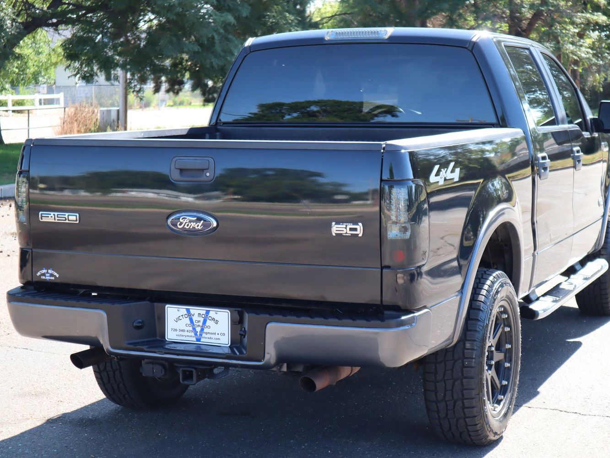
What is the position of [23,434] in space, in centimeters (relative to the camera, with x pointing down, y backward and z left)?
(103, -405, 141)

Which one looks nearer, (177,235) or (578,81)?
(177,235)

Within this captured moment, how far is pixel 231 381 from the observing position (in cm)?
492

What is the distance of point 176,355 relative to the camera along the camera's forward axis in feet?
11.2

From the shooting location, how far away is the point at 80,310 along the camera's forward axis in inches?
138

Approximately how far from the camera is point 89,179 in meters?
3.49

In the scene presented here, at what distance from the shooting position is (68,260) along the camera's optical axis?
3.60m

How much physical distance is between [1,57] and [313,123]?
37.5 ft

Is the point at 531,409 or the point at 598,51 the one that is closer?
the point at 531,409

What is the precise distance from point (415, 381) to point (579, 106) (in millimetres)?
2403

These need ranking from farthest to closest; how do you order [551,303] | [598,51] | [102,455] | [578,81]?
[578,81]
[598,51]
[551,303]
[102,455]

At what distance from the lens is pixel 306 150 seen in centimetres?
321

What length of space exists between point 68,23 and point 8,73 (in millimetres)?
10392

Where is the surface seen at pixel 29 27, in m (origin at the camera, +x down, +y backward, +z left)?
(-4.14, -16.62, 5.66)

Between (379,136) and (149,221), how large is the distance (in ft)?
5.67

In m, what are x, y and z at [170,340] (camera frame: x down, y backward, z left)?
(0.48, -3.49, 0.58)

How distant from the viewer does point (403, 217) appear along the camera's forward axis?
3.09 meters

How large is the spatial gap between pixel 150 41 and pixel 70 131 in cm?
508

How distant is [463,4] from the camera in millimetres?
17602

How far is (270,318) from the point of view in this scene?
129 inches

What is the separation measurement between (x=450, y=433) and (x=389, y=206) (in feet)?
4.21

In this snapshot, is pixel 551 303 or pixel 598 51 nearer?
pixel 551 303

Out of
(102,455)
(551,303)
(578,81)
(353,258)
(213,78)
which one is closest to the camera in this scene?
(353,258)
